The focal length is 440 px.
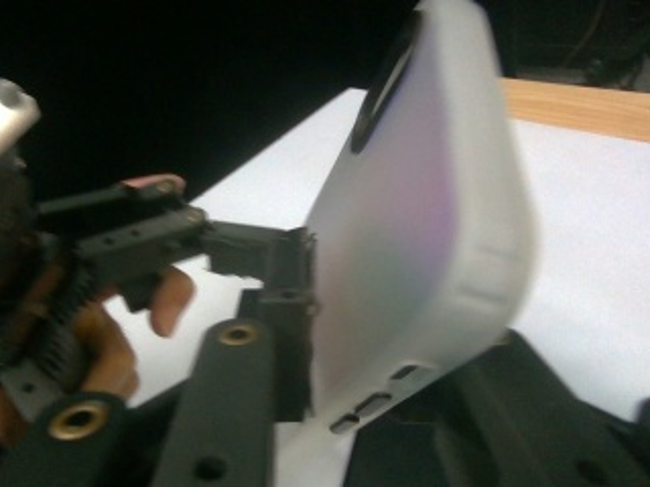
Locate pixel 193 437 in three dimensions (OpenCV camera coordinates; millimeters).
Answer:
(-16, 23, 52)

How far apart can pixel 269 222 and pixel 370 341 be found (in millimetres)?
370

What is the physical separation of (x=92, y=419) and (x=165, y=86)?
3.279 ft

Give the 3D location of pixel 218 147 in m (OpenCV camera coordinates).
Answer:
(-0.268, -0.241, 1.087)

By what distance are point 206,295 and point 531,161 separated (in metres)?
0.301

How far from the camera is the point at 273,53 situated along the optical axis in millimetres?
1145

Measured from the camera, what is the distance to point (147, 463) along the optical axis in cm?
5.9

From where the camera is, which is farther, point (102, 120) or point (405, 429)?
point (102, 120)

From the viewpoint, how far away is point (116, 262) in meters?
0.160

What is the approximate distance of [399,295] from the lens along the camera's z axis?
0.070m

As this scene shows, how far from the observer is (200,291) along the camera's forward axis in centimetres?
39.5

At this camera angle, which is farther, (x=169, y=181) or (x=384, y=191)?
(x=169, y=181)

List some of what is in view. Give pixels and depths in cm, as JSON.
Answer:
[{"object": "case", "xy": [417, 222], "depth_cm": 7.2}]

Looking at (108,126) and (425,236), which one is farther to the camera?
(108,126)

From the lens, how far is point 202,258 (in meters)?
0.429

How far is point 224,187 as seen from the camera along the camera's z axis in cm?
51.5

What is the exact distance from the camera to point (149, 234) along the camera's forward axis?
0.534 ft
